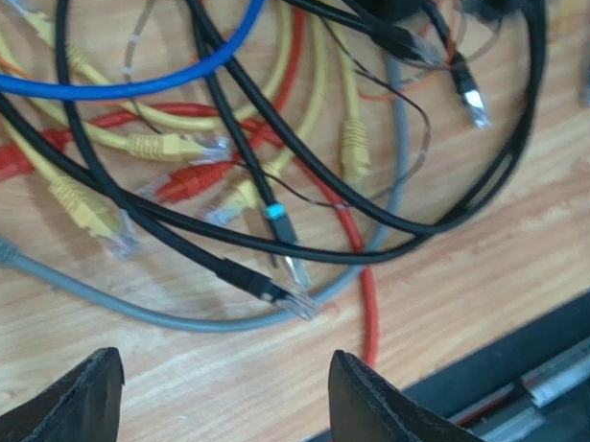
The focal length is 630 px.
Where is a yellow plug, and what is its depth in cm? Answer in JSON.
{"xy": [153, 147], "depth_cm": 27.4}
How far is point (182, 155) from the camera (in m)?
0.275
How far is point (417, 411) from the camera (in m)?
0.104
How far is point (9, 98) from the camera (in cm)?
26.8
